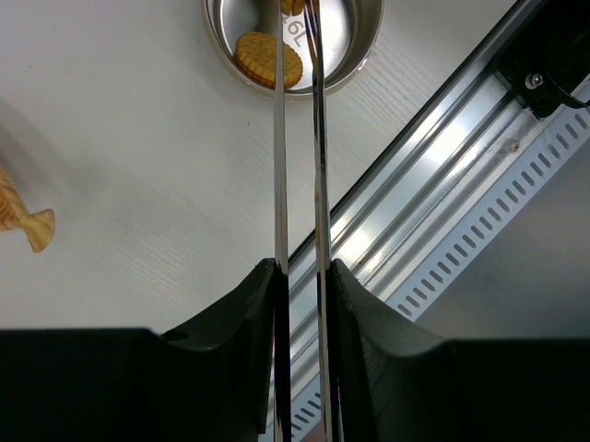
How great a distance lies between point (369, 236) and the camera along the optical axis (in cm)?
32.1

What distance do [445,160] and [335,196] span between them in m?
0.101

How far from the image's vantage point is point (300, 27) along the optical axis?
0.853ft

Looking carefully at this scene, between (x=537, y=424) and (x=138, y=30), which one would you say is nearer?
(x=537, y=424)

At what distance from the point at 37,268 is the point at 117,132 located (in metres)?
0.133

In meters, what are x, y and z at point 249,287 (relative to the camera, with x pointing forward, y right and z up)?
(0.111, -0.015, -0.020)

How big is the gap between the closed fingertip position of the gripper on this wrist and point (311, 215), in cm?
16.2

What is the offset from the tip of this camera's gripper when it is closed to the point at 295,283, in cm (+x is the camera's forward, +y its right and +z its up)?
(17.6, -0.5, -3.6)

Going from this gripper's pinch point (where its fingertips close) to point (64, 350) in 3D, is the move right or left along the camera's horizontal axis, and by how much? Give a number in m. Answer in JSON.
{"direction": "left", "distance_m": 0.023}

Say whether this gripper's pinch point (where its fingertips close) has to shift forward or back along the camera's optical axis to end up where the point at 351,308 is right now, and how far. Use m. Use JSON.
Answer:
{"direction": "back", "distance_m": 0.056}

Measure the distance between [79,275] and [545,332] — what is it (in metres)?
0.453

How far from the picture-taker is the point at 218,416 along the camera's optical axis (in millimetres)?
62

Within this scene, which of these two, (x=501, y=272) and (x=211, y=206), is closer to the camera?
(x=211, y=206)

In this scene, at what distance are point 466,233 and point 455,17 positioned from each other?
182mm

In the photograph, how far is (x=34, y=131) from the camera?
0.869 ft

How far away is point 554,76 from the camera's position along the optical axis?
28.7 centimetres

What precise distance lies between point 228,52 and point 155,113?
0.077m

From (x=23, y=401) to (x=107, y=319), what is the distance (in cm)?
32.4

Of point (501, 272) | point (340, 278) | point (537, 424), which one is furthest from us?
point (501, 272)

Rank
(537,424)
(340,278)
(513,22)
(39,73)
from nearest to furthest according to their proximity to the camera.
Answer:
(537,424) → (340,278) → (39,73) → (513,22)

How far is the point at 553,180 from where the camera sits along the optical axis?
0.327m

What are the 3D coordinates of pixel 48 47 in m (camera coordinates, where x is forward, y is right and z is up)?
(0.251, -0.177, 0.123)

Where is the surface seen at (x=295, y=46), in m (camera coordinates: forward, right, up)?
(0.263, -0.003, 0.129)

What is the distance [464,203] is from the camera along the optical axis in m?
0.323

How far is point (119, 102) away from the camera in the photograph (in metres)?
0.267

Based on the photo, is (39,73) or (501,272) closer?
(39,73)

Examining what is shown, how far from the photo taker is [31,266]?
29.2 centimetres
